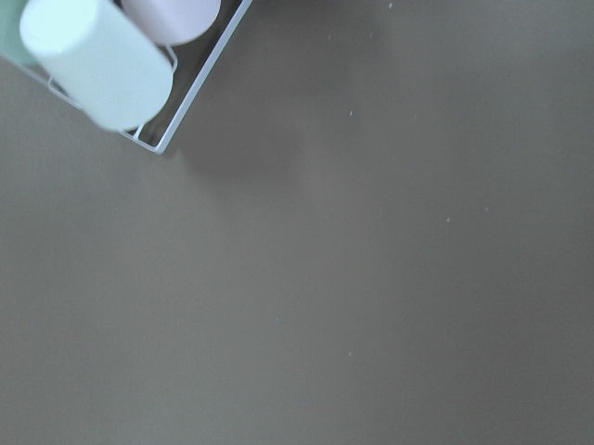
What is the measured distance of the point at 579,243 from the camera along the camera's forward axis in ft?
1.249

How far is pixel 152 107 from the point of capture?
0.324m

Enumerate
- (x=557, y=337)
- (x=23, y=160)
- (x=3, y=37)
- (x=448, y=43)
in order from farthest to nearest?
1. (x=23, y=160)
2. (x=448, y=43)
3. (x=557, y=337)
4. (x=3, y=37)

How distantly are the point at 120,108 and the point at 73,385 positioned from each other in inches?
10.62

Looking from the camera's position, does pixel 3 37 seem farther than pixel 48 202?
No

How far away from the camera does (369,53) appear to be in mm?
409

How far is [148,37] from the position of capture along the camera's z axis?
1.074ft

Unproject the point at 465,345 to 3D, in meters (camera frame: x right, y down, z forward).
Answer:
(0.149, 0.107, 0.382)

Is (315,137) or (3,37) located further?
(315,137)

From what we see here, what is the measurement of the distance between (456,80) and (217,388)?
36.1 centimetres

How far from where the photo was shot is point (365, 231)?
397 millimetres

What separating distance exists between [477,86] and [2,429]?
1.820ft

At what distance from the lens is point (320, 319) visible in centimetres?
39.4

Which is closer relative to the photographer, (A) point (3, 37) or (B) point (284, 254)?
(A) point (3, 37)

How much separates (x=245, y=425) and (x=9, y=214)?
30.8 centimetres

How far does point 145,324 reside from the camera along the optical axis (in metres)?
0.407

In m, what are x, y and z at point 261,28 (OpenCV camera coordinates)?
(-0.035, -0.191, 0.419)

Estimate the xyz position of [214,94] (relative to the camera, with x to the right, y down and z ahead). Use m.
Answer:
(-0.080, -0.127, 0.418)

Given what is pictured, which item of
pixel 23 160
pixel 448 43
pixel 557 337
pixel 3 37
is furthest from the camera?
pixel 23 160

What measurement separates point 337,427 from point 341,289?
0.123 metres

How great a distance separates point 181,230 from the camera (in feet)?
1.348

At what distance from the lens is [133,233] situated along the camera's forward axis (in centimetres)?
41.4

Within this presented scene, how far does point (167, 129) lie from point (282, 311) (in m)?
0.203
